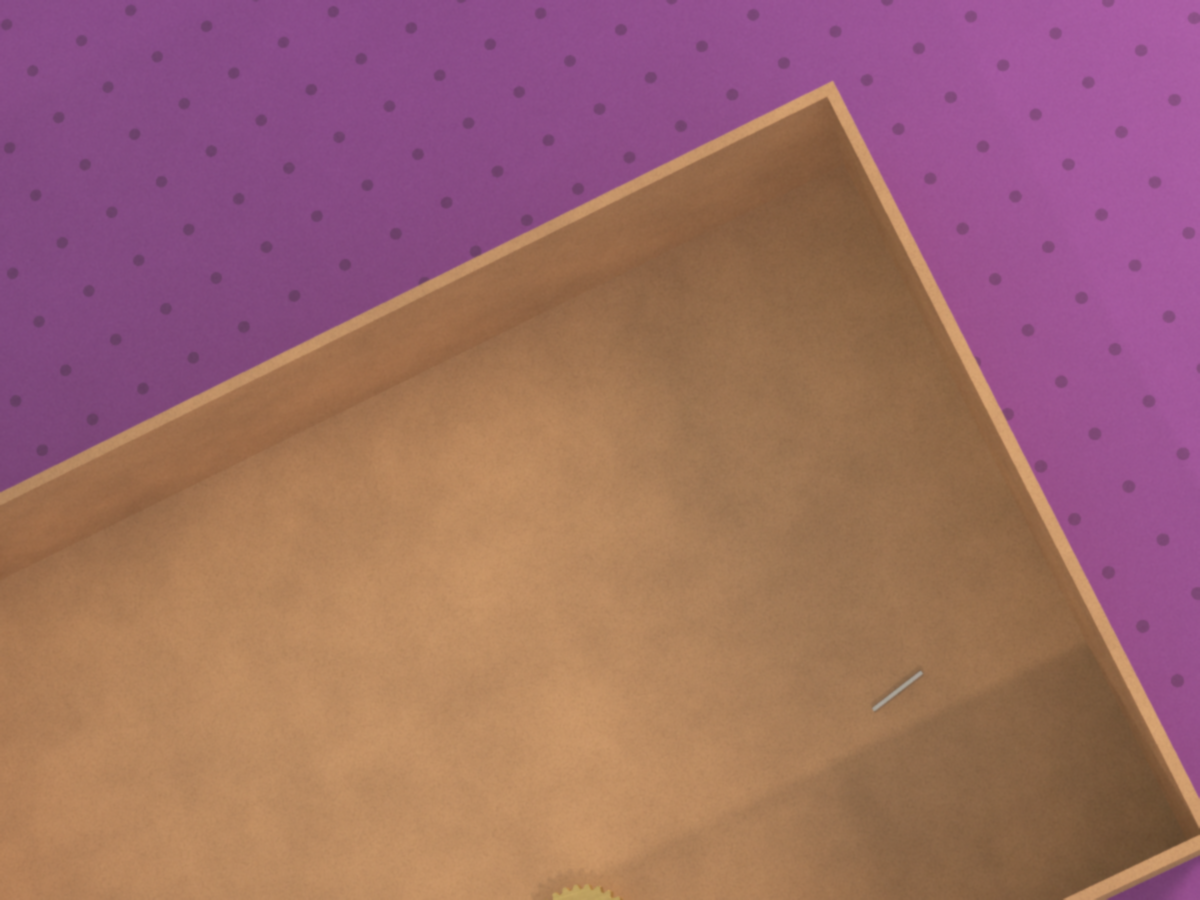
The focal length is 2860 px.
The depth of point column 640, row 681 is 1.5 m.
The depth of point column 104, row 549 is 1.5 m.
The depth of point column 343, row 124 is 1.5 m.
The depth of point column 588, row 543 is 1.5 m.
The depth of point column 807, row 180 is 1.5 m.
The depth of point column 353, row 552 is 1.5 m.
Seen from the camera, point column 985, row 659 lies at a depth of 1.4 m.
